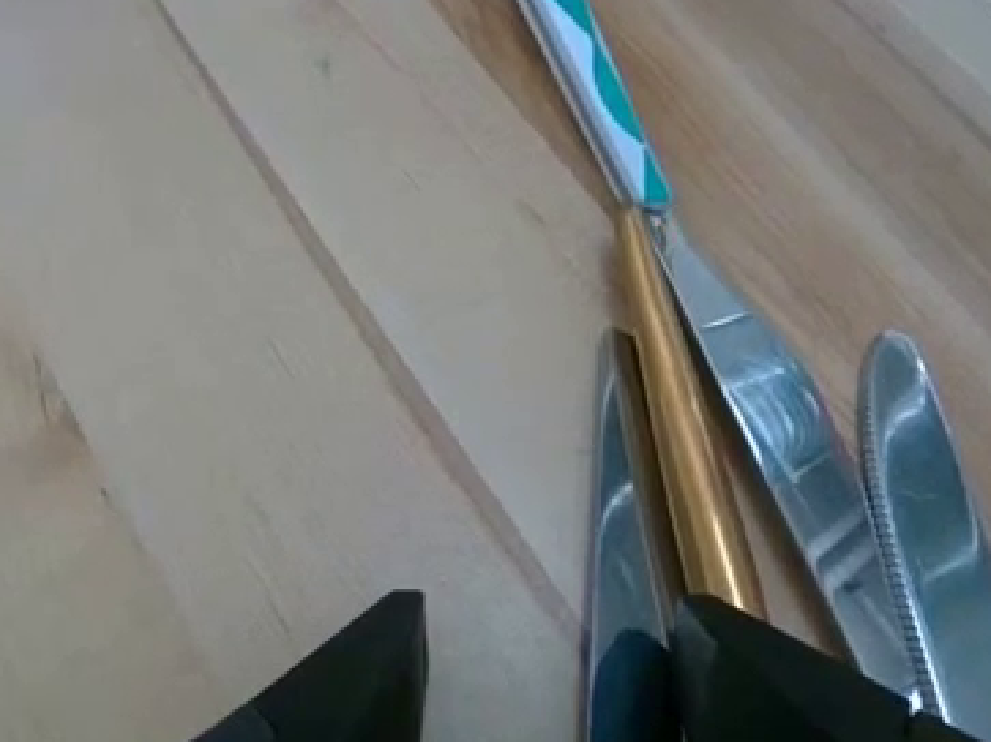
Query: Which of the silver blade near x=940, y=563 or the teal-and-white patterned handle sits with a smaller gap to the image's lower border?
Result: the silver blade
Query: If the image is rotated 180 degrees, which side of the silver blade does the teal-and-white patterned handle end up on: left or right?
Result: right
Query: To make space for a caption beside the teal-and-white patterned handle, away from the silver blade, should the image be padded on the left or right edge?
Result: left
